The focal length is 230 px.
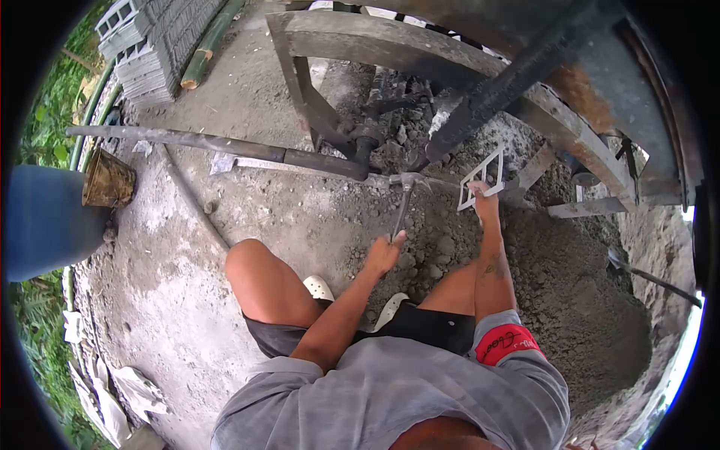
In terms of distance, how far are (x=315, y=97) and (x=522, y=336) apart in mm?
588

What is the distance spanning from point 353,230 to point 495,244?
0.475 meters

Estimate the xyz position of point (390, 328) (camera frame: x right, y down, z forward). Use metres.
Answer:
(0.085, 0.238, 0.572)

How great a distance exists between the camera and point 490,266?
0.413 meters

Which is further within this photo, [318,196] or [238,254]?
[318,196]

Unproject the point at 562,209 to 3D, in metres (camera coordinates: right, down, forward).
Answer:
(0.852, -0.122, 0.677)

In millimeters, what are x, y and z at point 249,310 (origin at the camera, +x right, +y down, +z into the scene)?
(-211, 139, 393)

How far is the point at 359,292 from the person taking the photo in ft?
1.490

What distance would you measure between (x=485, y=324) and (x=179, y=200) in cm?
107.4

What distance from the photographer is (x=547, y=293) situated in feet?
2.016

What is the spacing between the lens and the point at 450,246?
29.78 inches

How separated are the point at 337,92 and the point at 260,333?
0.829 metres

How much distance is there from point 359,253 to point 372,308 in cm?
19.8

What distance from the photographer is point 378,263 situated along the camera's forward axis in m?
0.485

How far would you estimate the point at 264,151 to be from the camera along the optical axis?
0.526 meters

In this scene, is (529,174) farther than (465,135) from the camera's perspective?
Yes

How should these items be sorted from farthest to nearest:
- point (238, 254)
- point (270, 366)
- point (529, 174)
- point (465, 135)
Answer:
1. point (529, 174)
2. point (238, 254)
3. point (465, 135)
4. point (270, 366)

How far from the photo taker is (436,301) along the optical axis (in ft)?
1.700

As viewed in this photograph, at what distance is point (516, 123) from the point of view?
0.820m

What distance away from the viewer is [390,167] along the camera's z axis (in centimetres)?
72.3

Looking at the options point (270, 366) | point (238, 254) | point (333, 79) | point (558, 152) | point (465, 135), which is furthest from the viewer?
point (333, 79)

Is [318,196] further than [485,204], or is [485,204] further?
[318,196]

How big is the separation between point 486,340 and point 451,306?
0.197 m
